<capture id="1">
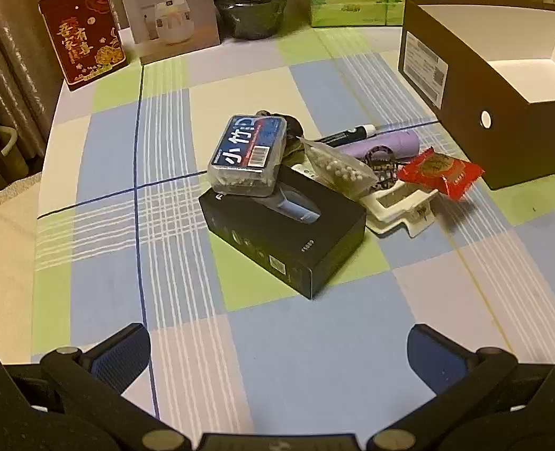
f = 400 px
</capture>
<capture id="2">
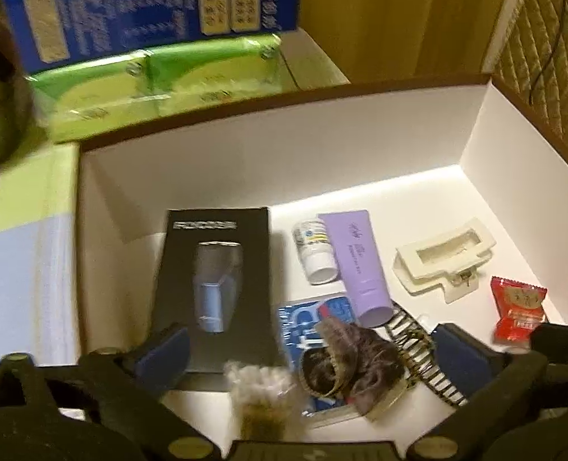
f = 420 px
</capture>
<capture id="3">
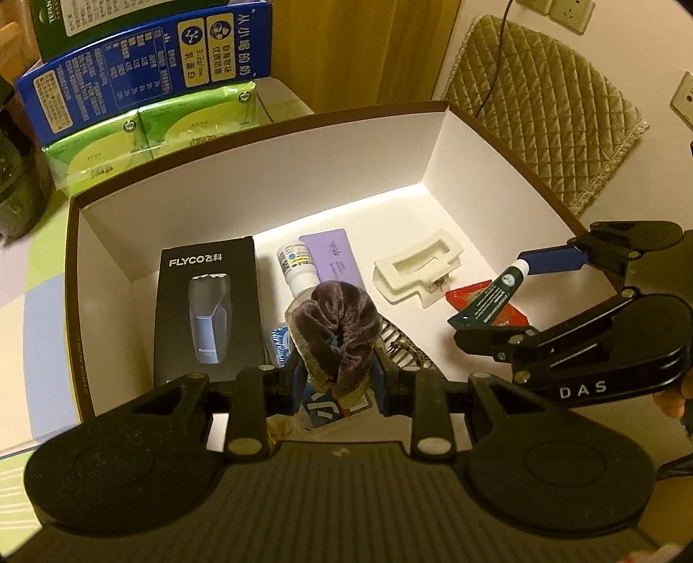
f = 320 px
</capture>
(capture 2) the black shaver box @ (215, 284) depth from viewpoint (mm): 272
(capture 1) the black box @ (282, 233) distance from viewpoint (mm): 314
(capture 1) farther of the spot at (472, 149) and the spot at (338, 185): spot at (472, 149)
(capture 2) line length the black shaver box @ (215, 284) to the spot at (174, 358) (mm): 148
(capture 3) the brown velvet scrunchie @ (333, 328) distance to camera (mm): 144
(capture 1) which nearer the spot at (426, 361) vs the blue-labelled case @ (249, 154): spot at (426, 361)
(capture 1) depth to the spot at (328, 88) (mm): 504
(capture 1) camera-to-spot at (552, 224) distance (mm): 353
